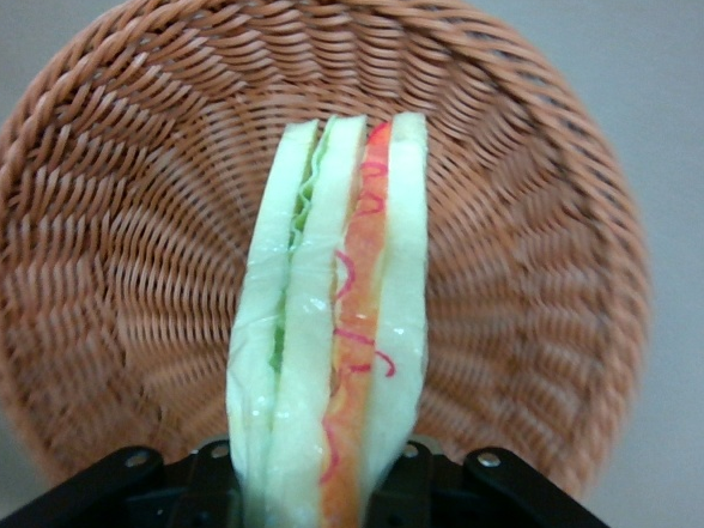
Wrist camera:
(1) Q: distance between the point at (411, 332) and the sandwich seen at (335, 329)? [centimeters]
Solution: Just about 2 cm.
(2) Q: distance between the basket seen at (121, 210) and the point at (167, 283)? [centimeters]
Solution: Just about 4 cm.
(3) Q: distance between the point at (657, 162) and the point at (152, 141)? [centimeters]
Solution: Just about 25 cm.
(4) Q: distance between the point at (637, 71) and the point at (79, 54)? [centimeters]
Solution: Just about 25 cm.
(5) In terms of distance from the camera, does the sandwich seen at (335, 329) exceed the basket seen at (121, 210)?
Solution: No.
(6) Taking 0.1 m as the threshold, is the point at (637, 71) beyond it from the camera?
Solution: Yes.
